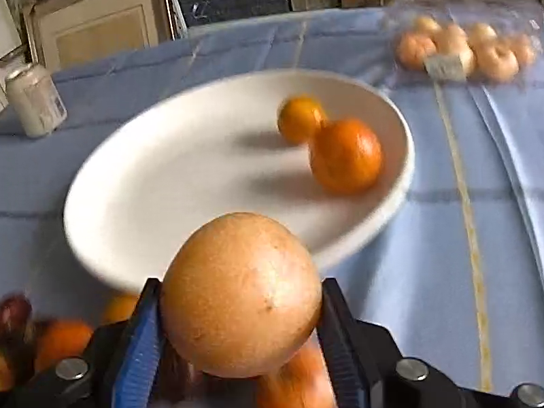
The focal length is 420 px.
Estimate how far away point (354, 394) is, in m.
0.075
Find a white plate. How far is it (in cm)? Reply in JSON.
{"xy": [206, 154], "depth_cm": 36.3}
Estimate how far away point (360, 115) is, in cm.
32.2
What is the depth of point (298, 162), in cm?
31.9
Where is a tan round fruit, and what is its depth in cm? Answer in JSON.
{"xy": [240, 298], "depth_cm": 10.2}
